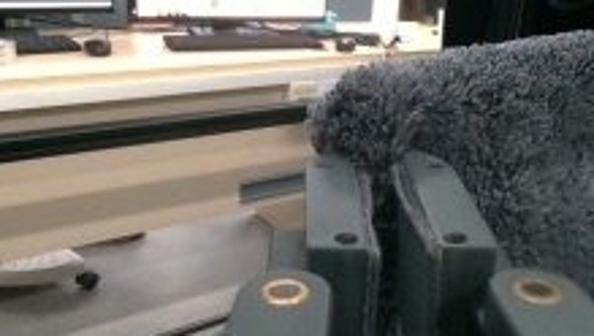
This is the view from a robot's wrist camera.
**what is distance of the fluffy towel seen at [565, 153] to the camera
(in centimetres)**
approx. 14.0 cm

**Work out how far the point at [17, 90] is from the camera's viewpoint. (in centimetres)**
approx. 116.7 cm

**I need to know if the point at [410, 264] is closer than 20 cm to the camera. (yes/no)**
yes

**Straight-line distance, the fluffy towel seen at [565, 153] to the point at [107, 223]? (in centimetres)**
approx. 138.5 cm

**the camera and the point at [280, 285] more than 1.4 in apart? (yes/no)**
yes

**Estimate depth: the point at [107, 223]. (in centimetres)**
approx. 141.8 cm

